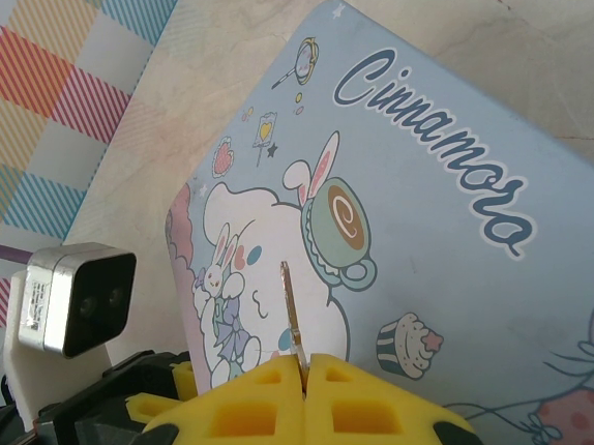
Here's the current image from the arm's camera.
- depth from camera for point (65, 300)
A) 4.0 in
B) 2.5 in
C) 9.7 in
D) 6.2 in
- D)
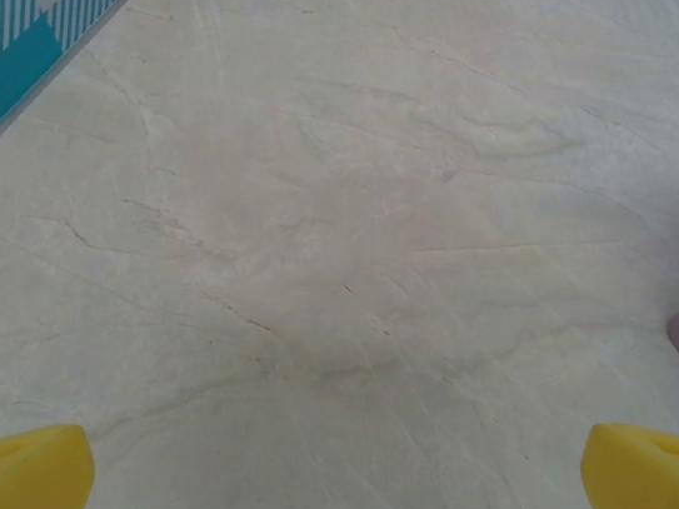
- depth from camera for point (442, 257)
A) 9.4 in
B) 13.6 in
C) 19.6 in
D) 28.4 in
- A)
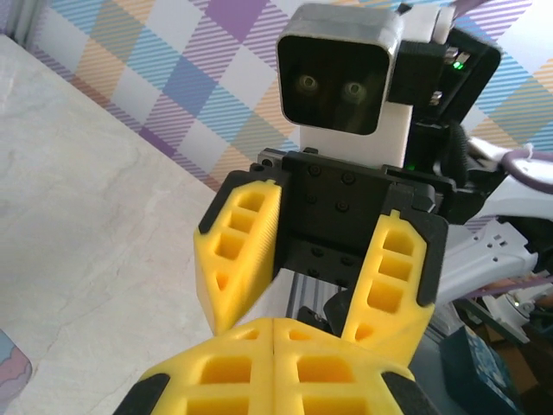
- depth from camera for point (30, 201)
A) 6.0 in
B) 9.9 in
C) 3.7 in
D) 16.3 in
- D)
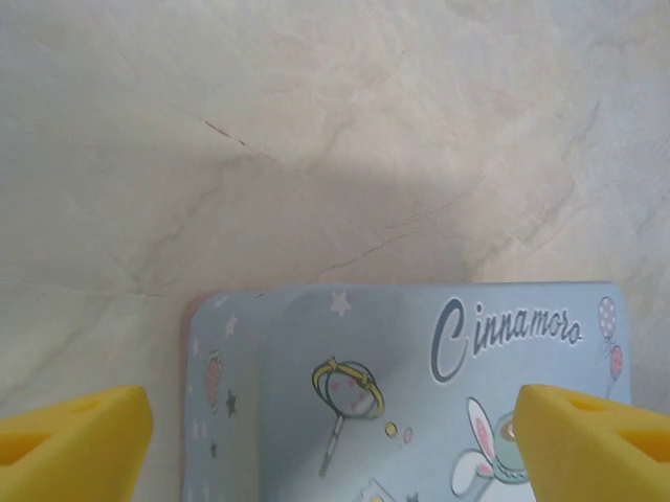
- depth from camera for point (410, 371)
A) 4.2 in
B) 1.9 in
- A)
